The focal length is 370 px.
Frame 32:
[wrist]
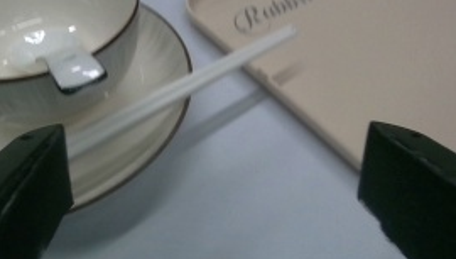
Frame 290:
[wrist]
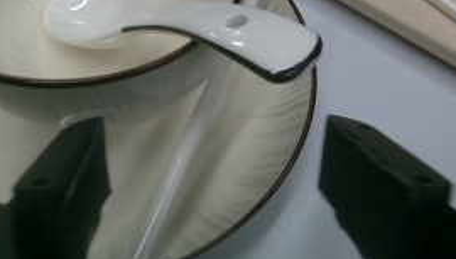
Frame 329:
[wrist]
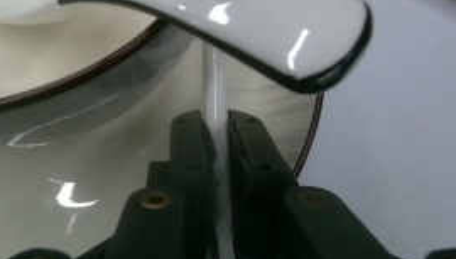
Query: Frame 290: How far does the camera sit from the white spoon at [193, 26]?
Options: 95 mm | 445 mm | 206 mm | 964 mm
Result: 95 mm
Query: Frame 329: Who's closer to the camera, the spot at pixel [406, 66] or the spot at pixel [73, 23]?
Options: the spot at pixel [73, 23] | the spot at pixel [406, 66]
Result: the spot at pixel [73, 23]
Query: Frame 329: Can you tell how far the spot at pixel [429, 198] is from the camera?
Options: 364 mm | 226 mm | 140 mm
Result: 140 mm
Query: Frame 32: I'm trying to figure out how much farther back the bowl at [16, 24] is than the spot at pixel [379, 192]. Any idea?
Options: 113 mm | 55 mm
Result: 113 mm
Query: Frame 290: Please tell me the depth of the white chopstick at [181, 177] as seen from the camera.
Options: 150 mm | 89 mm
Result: 150 mm
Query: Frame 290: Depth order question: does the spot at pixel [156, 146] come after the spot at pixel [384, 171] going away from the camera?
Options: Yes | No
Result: Yes
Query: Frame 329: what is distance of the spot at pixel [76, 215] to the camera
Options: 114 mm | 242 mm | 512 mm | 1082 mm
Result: 114 mm
